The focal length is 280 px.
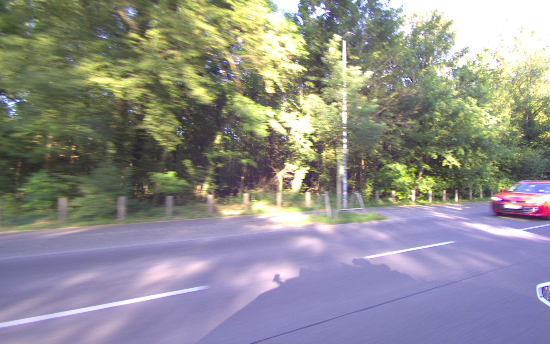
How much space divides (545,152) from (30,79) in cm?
3929

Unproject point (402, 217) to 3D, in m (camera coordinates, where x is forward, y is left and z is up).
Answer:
(10.34, -4.58, -1.52)

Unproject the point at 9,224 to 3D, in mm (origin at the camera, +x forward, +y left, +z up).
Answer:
(8644, 8214, -1498)

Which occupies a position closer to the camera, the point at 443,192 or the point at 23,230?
the point at 23,230

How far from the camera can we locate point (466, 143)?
17444 mm

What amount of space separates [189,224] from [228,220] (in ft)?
4.37

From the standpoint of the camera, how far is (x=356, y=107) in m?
10.2

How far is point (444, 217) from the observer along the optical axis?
1043 centimetres

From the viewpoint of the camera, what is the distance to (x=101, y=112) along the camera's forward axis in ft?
39.7

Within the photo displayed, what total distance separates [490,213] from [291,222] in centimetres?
901

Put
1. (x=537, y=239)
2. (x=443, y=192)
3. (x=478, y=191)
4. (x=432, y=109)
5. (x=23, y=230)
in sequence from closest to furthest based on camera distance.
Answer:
(x=537, y=239) → (x=23, y=230) → (x=432, y=109) → (x=443, y=192) → (x=478, y=191)

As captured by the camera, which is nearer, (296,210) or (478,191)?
(296,210)

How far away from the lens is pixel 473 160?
2220 centimetres

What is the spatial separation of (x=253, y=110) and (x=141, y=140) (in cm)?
731

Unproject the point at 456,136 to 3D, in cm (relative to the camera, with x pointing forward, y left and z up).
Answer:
(1740, -1108, 225)

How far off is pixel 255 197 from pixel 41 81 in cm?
1040

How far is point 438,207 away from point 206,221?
38.1 ft

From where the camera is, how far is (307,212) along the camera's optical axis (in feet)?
35.9

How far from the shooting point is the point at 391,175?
1838 centimetres

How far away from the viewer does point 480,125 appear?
16377mm

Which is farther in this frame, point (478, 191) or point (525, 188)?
point (478, 191)

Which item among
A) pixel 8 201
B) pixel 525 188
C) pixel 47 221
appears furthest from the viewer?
pixel 525 188

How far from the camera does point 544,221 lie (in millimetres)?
9664
